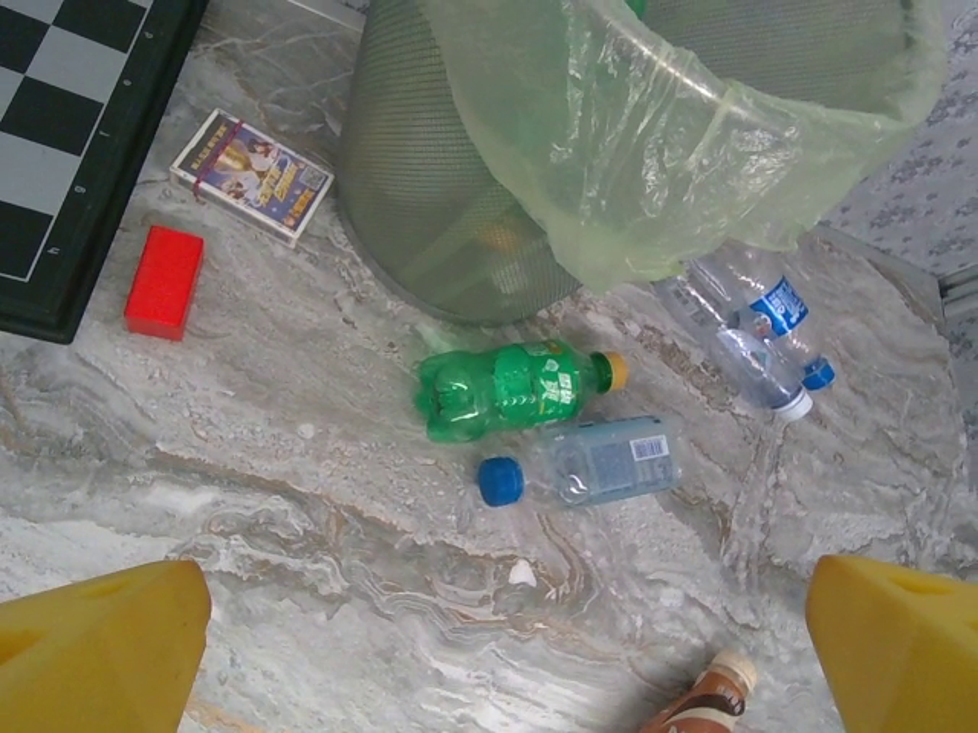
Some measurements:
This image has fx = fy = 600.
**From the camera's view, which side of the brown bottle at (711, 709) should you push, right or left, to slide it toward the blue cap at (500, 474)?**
right

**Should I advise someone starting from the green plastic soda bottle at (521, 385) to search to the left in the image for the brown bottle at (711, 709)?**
no

